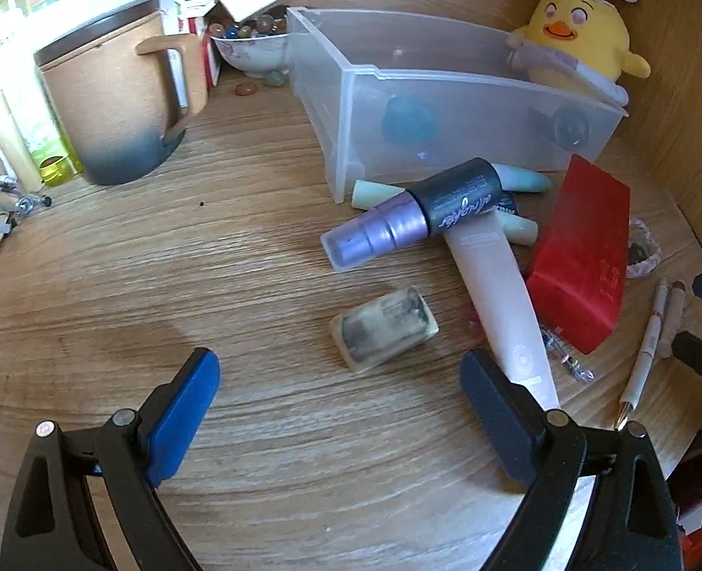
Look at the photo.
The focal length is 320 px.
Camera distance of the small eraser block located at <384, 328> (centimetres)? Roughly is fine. Estimated at 12 centimeters.
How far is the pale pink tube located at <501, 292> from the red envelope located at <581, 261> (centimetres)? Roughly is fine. Roughly 5 centimeters in a straight line.
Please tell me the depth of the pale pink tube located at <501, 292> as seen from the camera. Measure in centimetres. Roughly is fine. The camera is 13 centimeters from the pale pink tube located at <501, 292>.
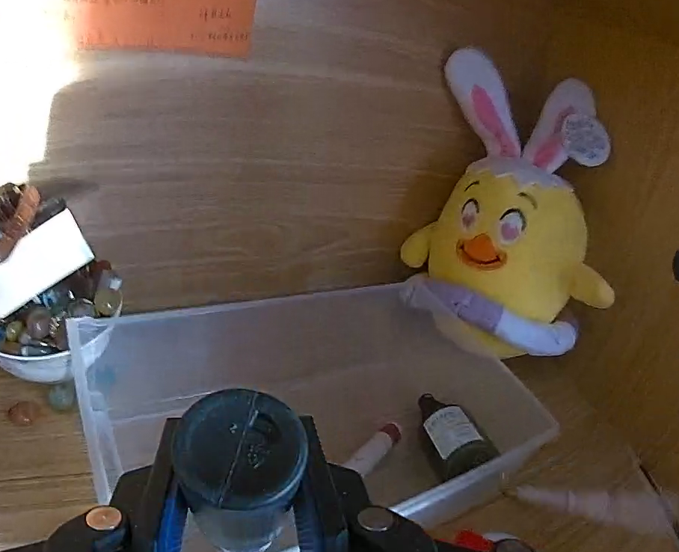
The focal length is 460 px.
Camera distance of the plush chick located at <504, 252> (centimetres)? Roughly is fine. Estimated at 37 centimeters.
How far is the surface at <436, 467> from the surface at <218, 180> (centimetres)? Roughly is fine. Roughly 26 centimeters in a straight line.
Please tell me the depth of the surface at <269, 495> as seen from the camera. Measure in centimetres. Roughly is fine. The camera is 8 centimeters from the surface at <269, 495>.
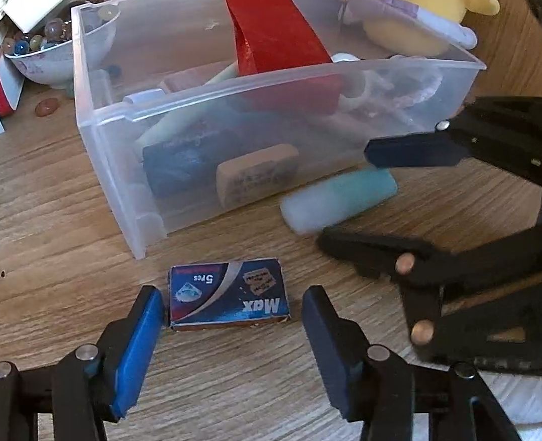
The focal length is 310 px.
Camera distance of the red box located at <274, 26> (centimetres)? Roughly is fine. Estimated at 17 centimeters.
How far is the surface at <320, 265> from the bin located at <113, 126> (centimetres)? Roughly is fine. Roughly 11 centimeters in a straight line.
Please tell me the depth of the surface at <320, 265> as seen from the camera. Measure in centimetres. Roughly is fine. The camera is 14 centimeters from the surface at <320, 265>.
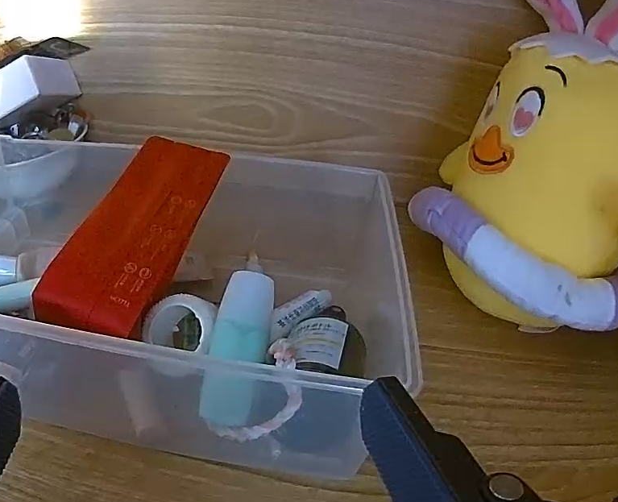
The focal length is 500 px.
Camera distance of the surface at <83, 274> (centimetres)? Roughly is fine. Estimated at 22 centimeters.
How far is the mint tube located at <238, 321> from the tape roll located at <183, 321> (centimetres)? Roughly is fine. Roughly 3 centimeters in a straight line.
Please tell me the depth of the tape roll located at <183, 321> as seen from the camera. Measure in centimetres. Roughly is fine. The camera is 23 centimeters from the tape roll located at <183, 321>.
